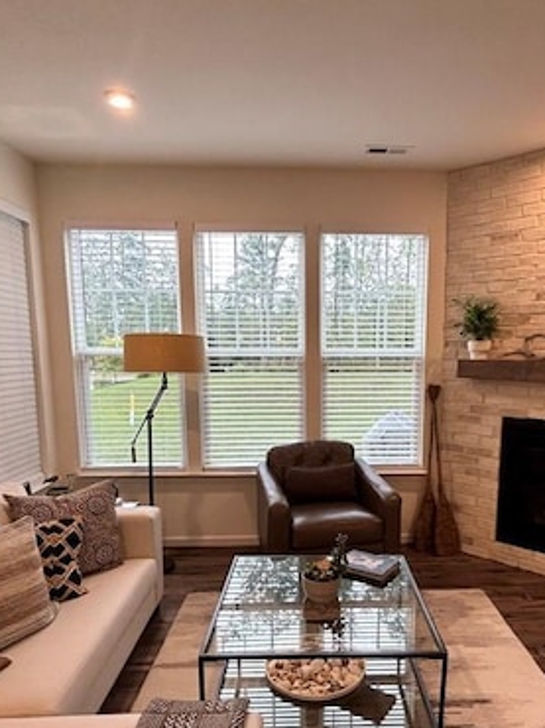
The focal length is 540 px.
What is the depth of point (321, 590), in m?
2.303
